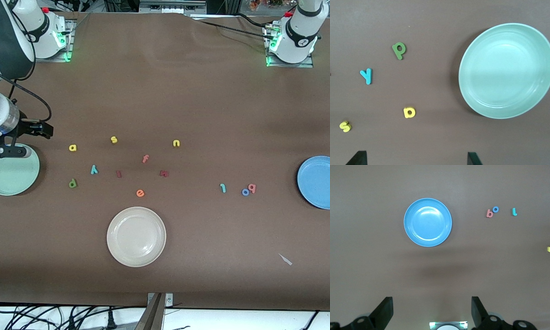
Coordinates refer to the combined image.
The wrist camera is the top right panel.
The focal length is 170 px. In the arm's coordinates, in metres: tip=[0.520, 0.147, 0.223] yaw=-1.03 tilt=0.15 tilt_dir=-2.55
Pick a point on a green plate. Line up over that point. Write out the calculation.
Green plate: pixel (507, 70)
Where the gripper would land: (422, 93)
Offset right in the picture: about 0.182 m
Offset up in the picture: about 0.051 m
Picture right, in the arm's axes = (cos(yaw), sin(yaw)) = (cos(-1.03), sin(-1.03)) = (0.515, -0.857)
Picture up, in the arm's axes = (-sin(yaw), cos(yaw)) = (0.857, 0.515)
Move = offset right * picture right + offset up * picture up = 0.182 * (0.515, -0.857) + 0.051 * (0.857, 0.515) = (0.137, -0.130) m
New position = tip + move = (0.520, 0.147) + (0.137, -0.130) = (0.657, 0.017) m
Length of the move = sqrt(0.137^2 + (-0.130)^2) = 0.189 m
Lined up before the move (within 0.02 m)? 0.189 >= 0.02, so no
